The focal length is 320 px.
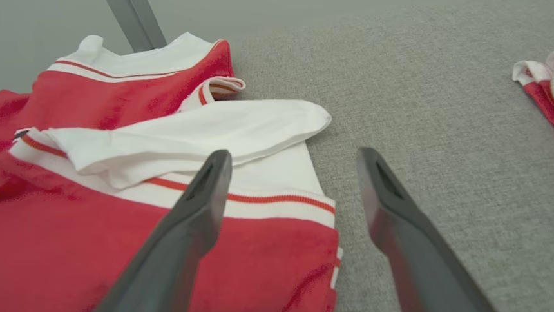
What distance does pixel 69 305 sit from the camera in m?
0.122

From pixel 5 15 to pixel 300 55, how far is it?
2.109 ft

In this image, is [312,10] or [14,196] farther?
[312,10]

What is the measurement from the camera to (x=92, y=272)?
128mm

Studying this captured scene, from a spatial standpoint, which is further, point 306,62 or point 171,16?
point 171,16

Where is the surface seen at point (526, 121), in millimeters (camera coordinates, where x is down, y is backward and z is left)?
(-19, -170, -138)

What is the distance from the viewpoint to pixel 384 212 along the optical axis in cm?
8.2

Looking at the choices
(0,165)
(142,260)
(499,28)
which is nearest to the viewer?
(142,260)

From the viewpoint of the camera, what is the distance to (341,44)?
263 millimetres

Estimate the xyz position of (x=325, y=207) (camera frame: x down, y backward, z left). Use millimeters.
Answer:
(22, -138, -21)

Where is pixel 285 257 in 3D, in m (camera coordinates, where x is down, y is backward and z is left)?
(0.040, -0.128, -0.004)

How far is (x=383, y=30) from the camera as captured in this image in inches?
10.61

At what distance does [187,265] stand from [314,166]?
107 millimetres

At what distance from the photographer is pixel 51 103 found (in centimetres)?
22.4

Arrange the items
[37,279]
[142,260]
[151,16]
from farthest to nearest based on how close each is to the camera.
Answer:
[151,16]
[37,279]
[142,260]

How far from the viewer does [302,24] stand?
312 mm

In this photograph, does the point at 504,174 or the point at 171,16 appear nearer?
the point at 504,174

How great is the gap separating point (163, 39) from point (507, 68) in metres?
0.598

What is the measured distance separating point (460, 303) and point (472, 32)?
0.839ft

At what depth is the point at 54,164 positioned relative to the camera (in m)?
0.159

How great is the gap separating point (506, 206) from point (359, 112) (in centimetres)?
9.0

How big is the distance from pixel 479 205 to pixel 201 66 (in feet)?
0.641

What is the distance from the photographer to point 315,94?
0.703ft
